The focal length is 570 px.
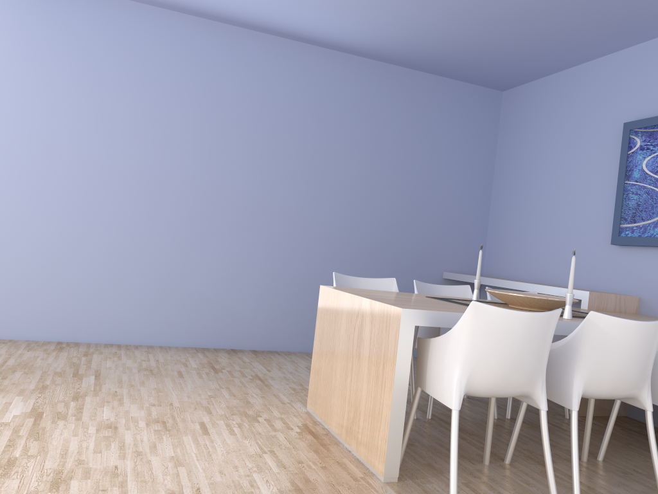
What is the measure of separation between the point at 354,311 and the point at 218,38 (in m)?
2.99

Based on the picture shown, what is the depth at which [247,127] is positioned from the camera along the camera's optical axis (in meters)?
4.82

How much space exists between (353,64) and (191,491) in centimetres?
405

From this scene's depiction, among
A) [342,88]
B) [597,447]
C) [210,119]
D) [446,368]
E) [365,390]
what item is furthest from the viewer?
[342,88]

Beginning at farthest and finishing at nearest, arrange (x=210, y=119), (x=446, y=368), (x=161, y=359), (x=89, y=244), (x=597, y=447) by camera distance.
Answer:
(x=210, y=119) > (x=89, y=244) > (x=161, y=359) > (x=597, y=447) > (x=446, y=368)

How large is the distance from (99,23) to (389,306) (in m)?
3.44

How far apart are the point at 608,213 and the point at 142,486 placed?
3.77 meters

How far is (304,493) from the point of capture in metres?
2.15

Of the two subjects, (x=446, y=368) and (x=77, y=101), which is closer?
(x=446, y=368)

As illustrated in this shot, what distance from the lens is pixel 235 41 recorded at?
4761mm

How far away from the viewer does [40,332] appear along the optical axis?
432 cm

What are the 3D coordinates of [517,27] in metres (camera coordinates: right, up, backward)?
(1.38, 1.61, -4.18)

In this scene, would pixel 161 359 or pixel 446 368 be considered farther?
pixel 161 359

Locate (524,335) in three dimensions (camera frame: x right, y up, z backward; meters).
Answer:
(0.76, -0.34, -2.21)

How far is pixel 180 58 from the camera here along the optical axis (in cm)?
461

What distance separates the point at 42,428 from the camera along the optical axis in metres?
2.53

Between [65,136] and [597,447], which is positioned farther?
[65,136]

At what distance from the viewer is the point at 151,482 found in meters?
2.11

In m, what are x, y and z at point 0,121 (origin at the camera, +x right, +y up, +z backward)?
(-2.41, 0.92, -4.18)

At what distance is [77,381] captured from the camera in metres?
3.34

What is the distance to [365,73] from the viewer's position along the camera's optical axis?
17.0 ft

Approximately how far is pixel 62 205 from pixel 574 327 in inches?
144

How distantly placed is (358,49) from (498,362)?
11.7 ft
